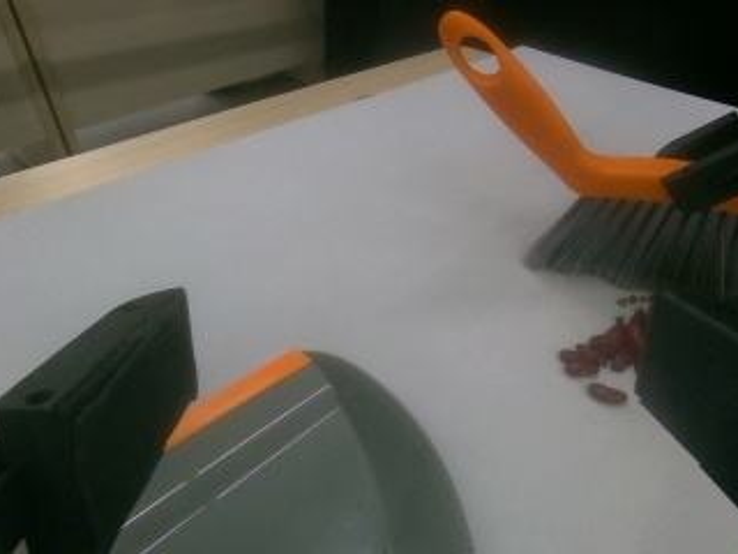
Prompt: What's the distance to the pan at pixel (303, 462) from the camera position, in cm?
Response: 19.9cm

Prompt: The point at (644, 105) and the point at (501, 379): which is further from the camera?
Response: the point at (644, 105)

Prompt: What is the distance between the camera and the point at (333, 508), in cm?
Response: 18.6cm

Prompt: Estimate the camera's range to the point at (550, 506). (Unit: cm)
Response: 19.3cm

